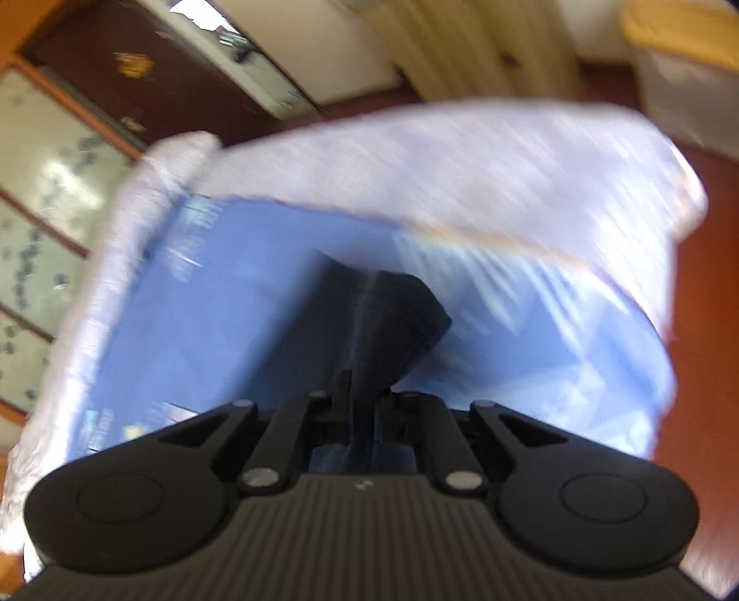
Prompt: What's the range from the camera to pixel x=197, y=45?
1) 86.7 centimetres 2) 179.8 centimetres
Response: 2

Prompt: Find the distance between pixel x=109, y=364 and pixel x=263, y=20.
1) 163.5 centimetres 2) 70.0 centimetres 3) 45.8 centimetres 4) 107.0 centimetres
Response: 1

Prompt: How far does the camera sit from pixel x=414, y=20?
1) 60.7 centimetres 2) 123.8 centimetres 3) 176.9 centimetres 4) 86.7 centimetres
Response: 1

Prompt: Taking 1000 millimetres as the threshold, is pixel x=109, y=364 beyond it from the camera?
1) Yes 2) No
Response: 2

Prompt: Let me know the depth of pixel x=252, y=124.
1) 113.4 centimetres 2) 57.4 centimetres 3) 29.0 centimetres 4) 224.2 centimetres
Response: 4

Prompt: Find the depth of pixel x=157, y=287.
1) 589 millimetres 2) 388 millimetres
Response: 1

